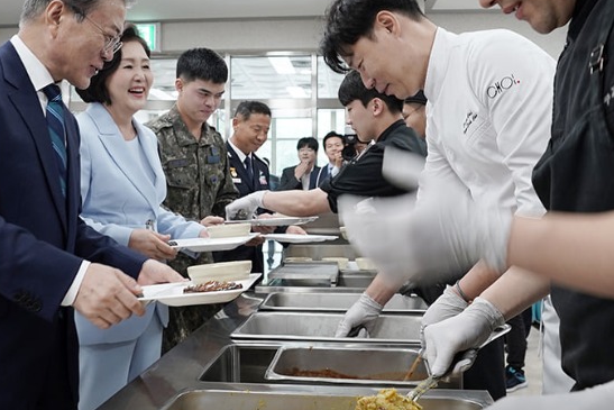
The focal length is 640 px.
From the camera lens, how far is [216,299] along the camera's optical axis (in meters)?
1.31

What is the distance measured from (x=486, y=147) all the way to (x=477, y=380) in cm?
59

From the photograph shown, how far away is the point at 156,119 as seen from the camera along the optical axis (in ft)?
9.47

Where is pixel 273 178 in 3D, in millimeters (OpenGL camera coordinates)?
(-438, 347, -8171)

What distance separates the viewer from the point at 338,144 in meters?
7.23

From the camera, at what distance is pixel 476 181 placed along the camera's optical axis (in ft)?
5.58

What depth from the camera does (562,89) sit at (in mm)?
953

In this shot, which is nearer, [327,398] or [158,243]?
[327,398]

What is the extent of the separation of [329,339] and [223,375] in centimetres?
29

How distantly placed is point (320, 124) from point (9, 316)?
7161 millimetres

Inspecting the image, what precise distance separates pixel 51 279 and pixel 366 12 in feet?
3.75

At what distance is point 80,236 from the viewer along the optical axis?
1595mm

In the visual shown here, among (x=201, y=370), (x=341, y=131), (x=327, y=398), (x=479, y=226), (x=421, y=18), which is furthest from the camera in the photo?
(x=341, y=131)

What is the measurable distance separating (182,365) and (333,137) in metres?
6.13

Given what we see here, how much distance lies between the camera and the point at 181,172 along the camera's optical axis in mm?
2823

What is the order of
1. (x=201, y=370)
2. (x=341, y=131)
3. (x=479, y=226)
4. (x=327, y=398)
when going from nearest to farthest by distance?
(x=479, y=226)
(x=327, y=398)
(x=201, y=370)
(x=341, y=131)

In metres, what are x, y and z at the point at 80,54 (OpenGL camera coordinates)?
(-0.52, 0.35, -1.43)

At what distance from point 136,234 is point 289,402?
0.95 metres

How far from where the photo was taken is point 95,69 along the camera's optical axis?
59.3 inches

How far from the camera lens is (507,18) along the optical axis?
25.2ft

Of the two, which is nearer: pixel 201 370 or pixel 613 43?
pixel 613 43

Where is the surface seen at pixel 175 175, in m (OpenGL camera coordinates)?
(-0.58, 0.13, -2.81)

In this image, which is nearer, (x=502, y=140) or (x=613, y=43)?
(x=613, y=43)
